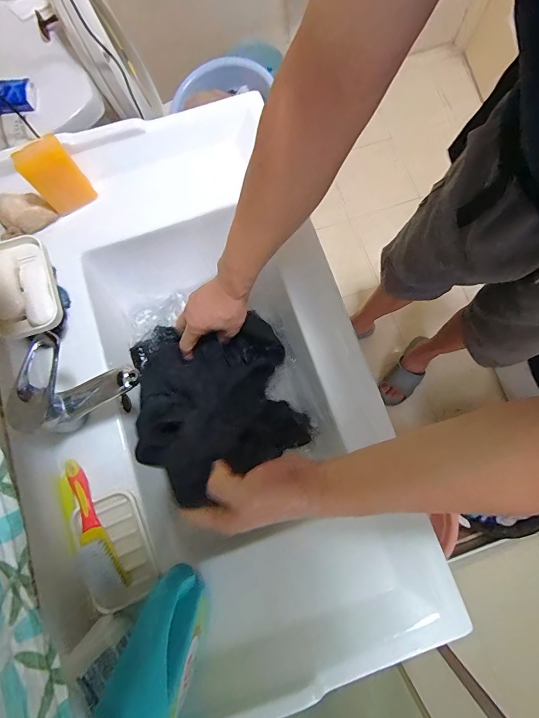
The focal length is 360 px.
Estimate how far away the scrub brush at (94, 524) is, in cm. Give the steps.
Opposite edges: (65, 462), (119, 586)
Physical size across the view: about 17.0 cm
Size in the image = sqrt((119 - 65)^2 + (586 - 462)^2) = 135 px
Depth = focal length * physical size / size in the image = 360 * 17.0 / 135 = 45.3 cm
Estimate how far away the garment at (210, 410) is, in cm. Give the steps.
Opposite edges: (208, 333), (208, 506)
Physical size across the view: about 26.0 cm
Size in the image = 506 - 333 = 173 px
Depth = focal length * physical size / size in the image = 360 * 26.0 / 173 = 54.1 cm
